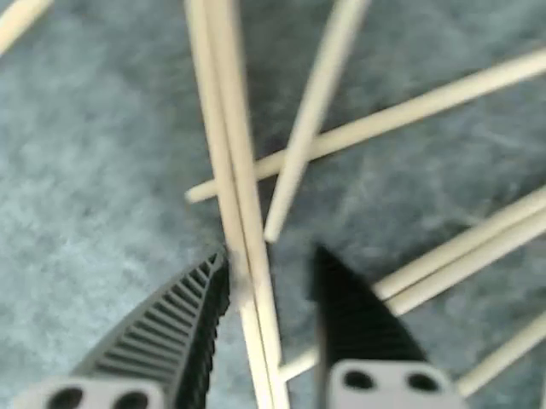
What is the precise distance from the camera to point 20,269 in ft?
0.420

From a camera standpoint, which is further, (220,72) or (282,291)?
(282,291)

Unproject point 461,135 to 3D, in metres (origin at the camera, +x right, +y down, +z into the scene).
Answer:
(0.053, -0.019, 0.107)

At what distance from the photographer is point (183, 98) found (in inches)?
4.26

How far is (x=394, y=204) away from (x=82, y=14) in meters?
0.101

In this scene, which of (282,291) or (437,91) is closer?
(437,91)

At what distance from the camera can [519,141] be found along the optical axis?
0.107m

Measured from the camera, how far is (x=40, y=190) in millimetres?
119

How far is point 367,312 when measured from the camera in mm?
95

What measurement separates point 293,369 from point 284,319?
19 millimetres

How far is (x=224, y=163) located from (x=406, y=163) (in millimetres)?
52

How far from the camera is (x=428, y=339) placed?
130 mm

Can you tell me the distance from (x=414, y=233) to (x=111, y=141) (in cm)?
9.4

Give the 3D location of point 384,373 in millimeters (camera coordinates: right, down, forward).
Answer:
(21, 32, 74)

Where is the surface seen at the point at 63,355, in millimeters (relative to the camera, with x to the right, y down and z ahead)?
(-75, 54, 139)

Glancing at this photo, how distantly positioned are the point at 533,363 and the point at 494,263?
1.71 inches

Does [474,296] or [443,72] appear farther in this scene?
[474,296]

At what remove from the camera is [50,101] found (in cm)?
11.0

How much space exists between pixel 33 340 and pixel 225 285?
7.7cm

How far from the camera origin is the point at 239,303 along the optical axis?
5.01 inches

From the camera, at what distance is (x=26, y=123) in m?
0.112
